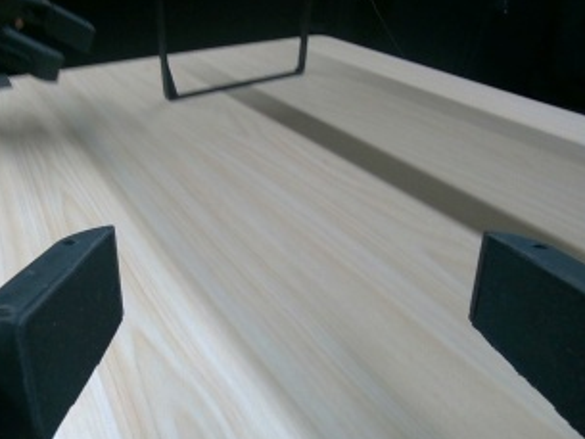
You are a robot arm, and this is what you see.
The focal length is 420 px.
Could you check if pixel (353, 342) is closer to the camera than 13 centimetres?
No.

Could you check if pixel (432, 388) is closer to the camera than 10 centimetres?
No.

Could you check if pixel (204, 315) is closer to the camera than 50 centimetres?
Yes.

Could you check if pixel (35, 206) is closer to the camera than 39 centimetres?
Yes.

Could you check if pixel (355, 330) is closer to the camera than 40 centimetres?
Yes.

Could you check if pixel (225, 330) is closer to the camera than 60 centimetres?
Yes.

